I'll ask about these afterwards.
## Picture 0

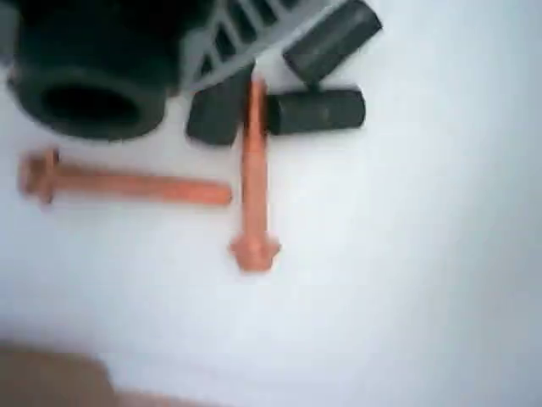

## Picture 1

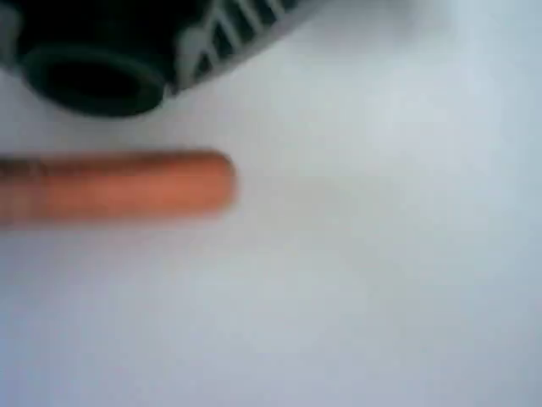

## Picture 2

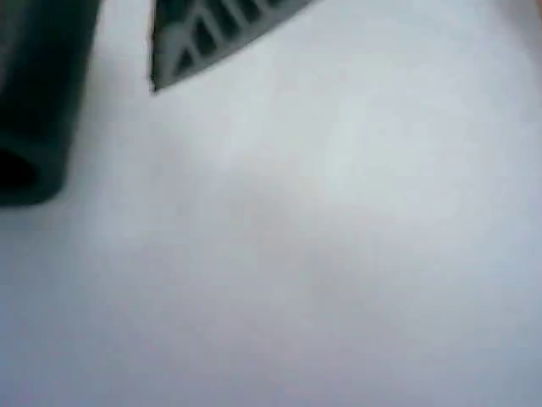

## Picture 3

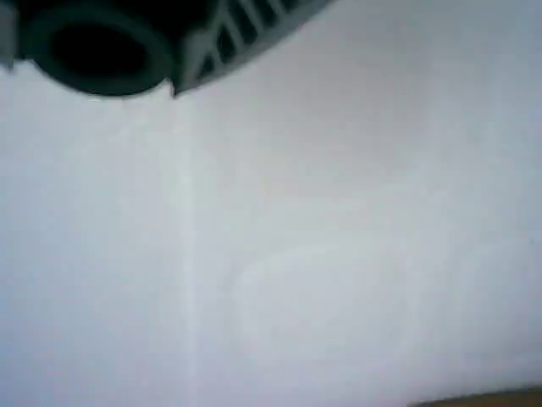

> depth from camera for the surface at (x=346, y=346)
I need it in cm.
23.4 cm
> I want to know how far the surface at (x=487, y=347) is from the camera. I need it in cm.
23.2 cm
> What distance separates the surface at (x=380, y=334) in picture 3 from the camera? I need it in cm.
23.5 cm
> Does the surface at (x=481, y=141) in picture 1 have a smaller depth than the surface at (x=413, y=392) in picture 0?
yes
